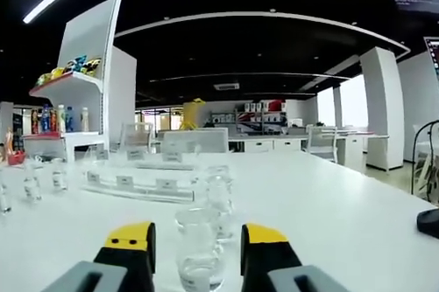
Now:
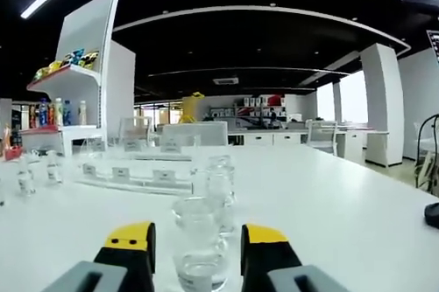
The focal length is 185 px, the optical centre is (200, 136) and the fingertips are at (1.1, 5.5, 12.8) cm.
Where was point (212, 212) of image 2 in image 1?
[210, 221]
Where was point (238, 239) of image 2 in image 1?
[237, 240]
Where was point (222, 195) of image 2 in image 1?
[220, 203]
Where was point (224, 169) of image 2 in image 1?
[223, 181]
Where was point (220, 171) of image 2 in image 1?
[218, 183]
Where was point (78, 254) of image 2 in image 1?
[79, 256]
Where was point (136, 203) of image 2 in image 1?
[139, 210]
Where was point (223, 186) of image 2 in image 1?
[222, 196]
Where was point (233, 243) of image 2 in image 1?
[230, 247]
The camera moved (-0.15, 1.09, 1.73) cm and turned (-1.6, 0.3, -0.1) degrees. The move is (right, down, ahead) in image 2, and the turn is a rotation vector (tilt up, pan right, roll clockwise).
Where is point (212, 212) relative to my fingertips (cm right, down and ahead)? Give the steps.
Same point in image 1: (210, 221)
Lens distortion: small
Without the rotation = (210, 221) rotated by (1.6, -0.3, 0.1) degrees = (209, 215)
Parallax in x = 209 - 212 = -3 px, too small to triangulate
Depth ≈ 12.8 cm
Right of the camera ≈ 0.9 cm
Down from the camera ≈ 5.6 cm
Offset = (right, down, depth) - fingertips = (0.9, 5.6, 12.8) - (1.1, 5.5, 12.8) = (-0.2, 0.1, 0.0) cm
Would closing now pinch that exact spot? yes
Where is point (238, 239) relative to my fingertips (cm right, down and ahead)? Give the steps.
Same point in image 1: (237, 240)
Lens distortion: too large to triangulate
Depth ≈ 20.8 cm
Right of the camera ≈ 5.0 cm
Down from the camera ≈ 13.3 cm
Offset = (right, down, depth) - fingertips = (5.0, 13.3, 20.8) - (1.1, 5.5, 12.8) = (3.9, 7.8, 8.0) cm
Would closing now pinch that exact spot? no
